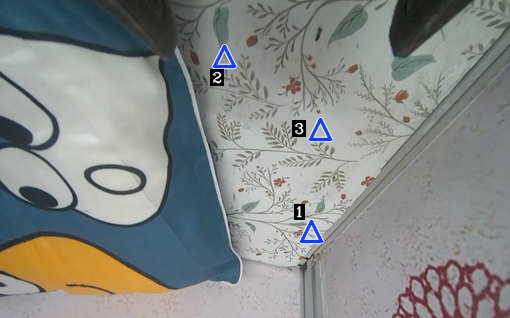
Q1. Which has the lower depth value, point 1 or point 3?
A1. point 3

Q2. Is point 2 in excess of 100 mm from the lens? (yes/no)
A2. yes

